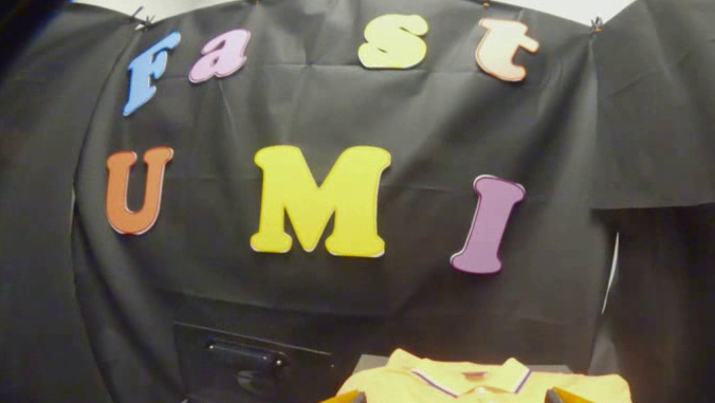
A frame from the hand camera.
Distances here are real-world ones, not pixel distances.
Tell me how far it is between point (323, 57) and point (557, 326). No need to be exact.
112 cm

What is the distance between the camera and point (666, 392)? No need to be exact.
Somewhere near 37 cm.

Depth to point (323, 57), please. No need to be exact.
Estimated at 92 cm.

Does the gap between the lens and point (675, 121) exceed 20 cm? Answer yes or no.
Yes

